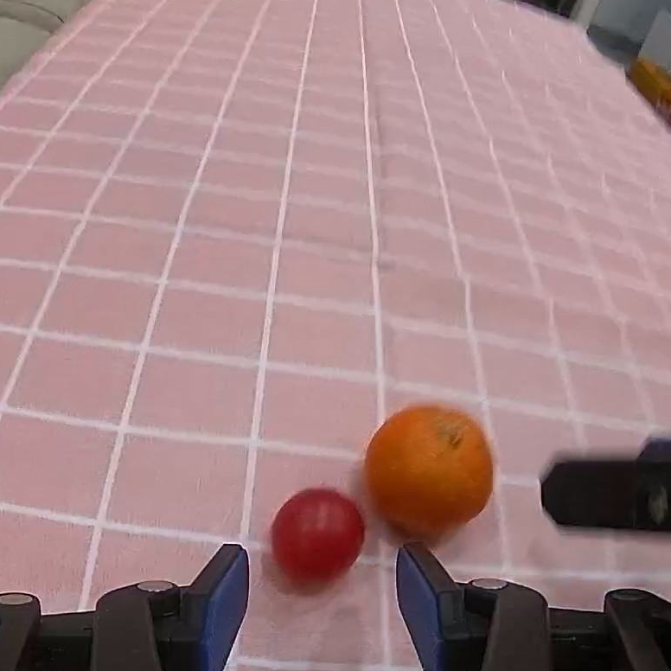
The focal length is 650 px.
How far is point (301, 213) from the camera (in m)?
0.321
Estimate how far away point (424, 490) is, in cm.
20.0
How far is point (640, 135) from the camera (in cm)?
54.2
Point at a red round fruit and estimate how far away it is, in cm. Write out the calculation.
Position in the image: (317, 528)
Opposite edges: (271, 534), (364, 534)
Size in pixels = 364 - 271 = 93 px
Actual size: about 2.8 cm
Distance = focal length * actual size / size in pixels = 650 * 2.8 / 93 = 19.6 cm
